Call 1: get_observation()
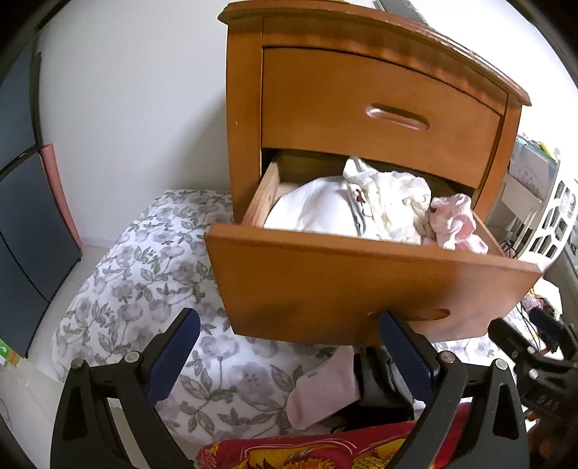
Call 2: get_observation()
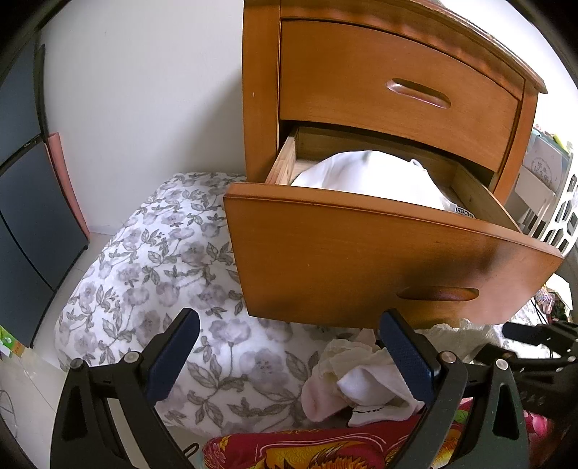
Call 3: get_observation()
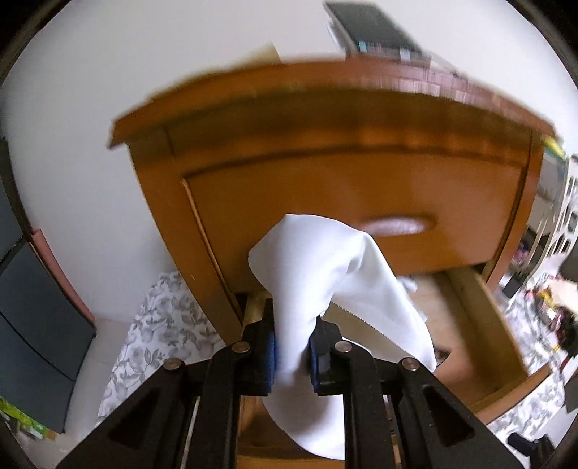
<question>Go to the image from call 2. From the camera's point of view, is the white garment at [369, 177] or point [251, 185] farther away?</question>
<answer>The white garment at [369, 177]</answer>
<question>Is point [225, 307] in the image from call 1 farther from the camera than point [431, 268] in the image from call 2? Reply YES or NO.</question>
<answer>YES</answer>
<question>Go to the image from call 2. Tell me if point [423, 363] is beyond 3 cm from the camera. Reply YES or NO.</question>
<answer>YES</answer>
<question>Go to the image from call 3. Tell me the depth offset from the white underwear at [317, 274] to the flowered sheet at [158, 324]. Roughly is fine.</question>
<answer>Around 45 cm</answer>
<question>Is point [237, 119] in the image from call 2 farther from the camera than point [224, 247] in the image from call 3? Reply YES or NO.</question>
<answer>YES</answer>
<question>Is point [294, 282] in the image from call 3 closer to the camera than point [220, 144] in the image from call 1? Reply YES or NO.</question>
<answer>YES</answer>
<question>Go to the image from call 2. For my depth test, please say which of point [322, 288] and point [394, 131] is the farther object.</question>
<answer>Point [394, 131]</answer>
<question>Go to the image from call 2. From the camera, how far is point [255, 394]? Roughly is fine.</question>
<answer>Around 27 cm</answer>
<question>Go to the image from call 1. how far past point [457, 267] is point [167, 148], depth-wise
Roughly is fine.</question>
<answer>Around 53 cm</answer>
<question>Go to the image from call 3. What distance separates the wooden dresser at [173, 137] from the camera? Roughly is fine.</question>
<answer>Around 15 cm</answer>
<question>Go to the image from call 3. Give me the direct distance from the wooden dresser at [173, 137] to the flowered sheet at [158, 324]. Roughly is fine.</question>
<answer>Around 60 cm</answer>
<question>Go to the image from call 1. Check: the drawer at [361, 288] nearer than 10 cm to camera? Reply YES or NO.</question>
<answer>NO</answer>
